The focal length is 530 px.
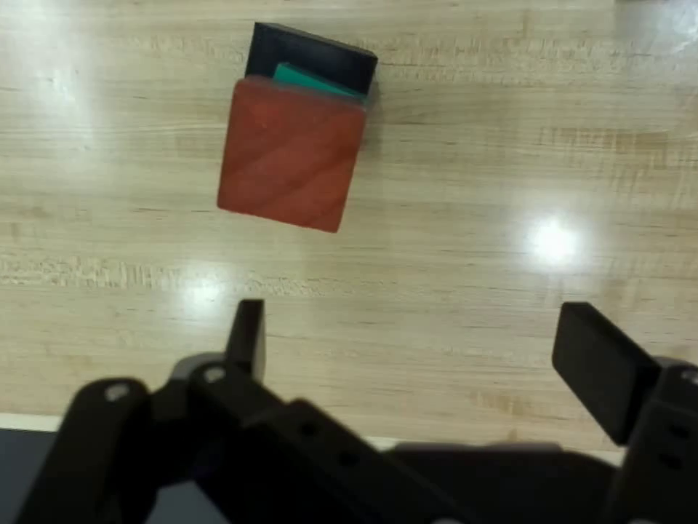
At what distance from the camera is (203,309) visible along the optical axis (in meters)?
0.413

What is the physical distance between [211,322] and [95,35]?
218mm

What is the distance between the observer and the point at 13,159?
1.208 feet

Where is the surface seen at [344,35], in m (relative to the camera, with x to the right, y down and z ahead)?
(-0.003, -0.142, 0.334)

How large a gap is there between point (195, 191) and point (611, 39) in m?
0.284

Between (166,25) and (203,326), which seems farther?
(203,326)

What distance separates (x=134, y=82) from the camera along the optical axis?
34.7 cm

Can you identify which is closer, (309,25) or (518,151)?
(309,25)

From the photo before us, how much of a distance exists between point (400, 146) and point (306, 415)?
0.291 meters

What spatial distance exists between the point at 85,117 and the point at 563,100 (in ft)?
1.038

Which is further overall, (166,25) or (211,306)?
(211,306)

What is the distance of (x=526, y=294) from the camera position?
1.319 ft

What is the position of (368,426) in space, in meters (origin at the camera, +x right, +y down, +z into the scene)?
(0.016, 0.140, 0.455)

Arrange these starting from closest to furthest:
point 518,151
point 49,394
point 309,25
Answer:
point 309,25, point 518,151, point 49,394

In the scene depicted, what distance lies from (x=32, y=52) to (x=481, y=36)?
0.290 meters

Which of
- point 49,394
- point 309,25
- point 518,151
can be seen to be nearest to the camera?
point 309,25

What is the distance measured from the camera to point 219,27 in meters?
0.333

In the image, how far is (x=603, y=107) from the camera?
34.9cm

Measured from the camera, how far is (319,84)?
0.791ft

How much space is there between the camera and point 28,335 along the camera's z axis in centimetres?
42.6

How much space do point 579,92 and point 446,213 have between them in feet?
0.362

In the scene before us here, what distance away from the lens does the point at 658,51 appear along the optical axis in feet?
1.102

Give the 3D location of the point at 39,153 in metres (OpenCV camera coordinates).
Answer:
(-0.220, -0.078, 0.367)
